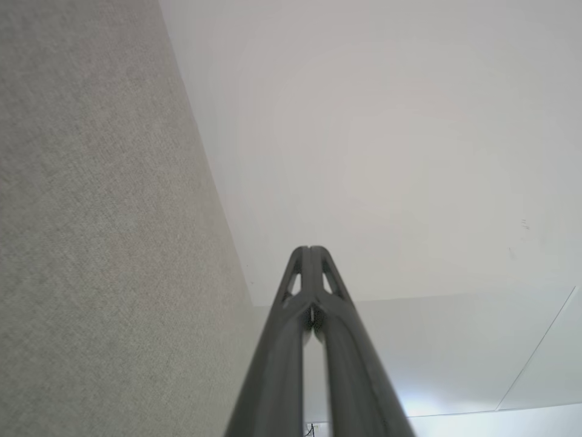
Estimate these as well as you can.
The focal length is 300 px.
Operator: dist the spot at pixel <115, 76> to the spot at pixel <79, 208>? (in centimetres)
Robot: 11.1
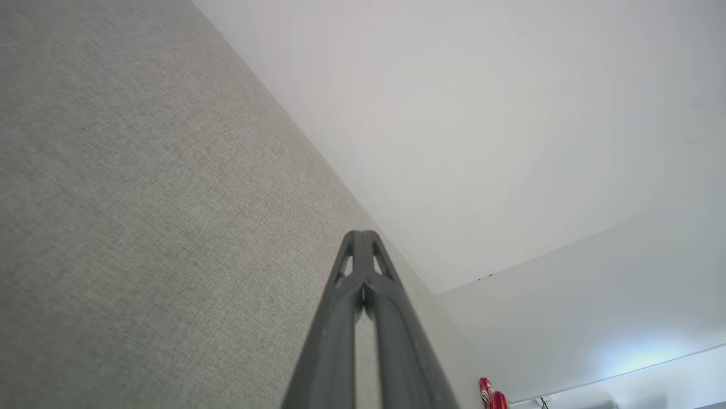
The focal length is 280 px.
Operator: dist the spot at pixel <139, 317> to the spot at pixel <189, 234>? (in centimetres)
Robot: 5.7
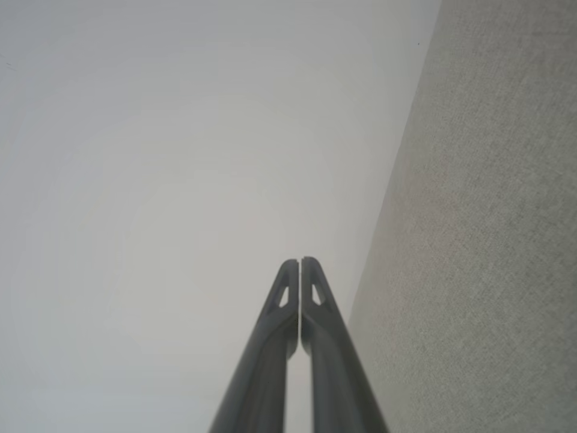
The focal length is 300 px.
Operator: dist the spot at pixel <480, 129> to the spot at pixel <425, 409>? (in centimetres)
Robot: 24.0
